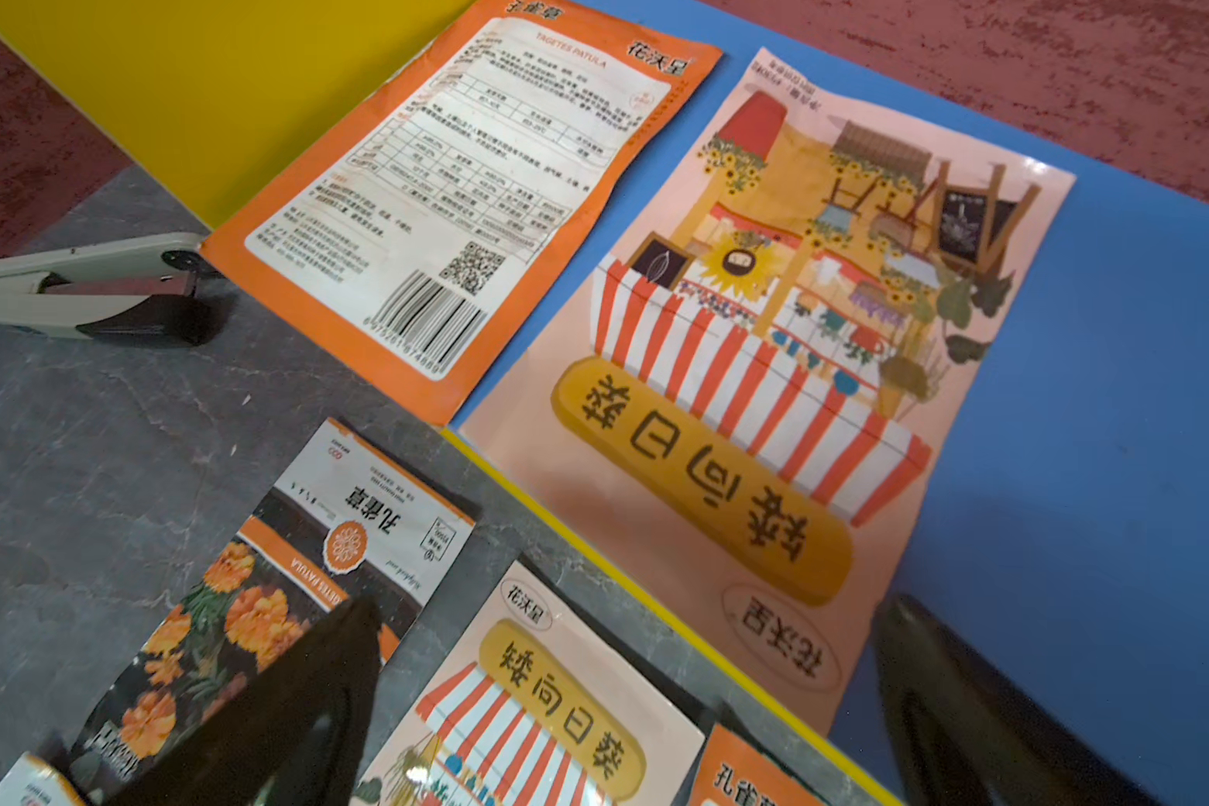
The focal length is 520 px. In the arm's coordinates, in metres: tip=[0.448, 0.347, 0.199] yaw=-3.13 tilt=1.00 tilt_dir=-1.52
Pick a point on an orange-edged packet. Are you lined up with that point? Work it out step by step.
Orange-edged packet: at (407, 242)
Where the gripper would land if it went straight down: (638, 649)
Gap right in the picture: about -0.074 m
Gap up in the picture: about 0.108 m
Picture right, in the arm's axes = (cos(yaw), sin(yaw)) = (cos(-3.13), sin(-3.13)) = (-1.000, -0.012)
Picture up, in the arm's axes = (-sin(yaw), cos(yaw)) = (0.012, -1.000)
Move = gap right * picture right + gap up * picture up = -0.074 * (-1.000, -0.012) + 0.108 * (0.012, -1.000) = (0.075, -0.107) m
New position = tip + move = (0.448, 0.347) + (0.075, -0.107) = (0.523, 0.240) m
Length of the move = sqrt(0.075^2 + (-0.107)^2) = 0.131 m
Lined up (within 0.02 m)? 0.131 >= 0.02, so no
